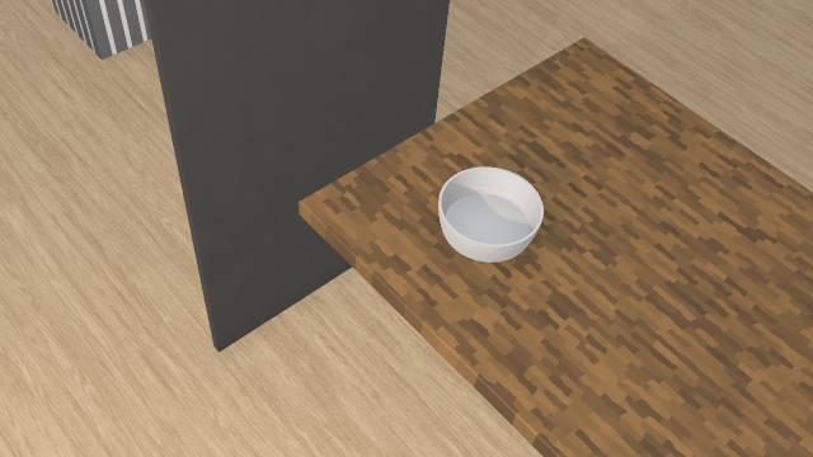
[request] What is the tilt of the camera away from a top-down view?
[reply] Approx. 40 degrees.
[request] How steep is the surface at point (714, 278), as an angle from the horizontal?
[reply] Approx. 0 degrees.
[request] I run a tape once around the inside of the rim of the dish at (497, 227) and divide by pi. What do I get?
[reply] Approx. 130 millimeters.
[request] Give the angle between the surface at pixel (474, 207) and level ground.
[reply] Approx. 0 degrees.
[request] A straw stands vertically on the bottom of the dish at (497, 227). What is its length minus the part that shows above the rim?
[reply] Approx. 41 millimeters.
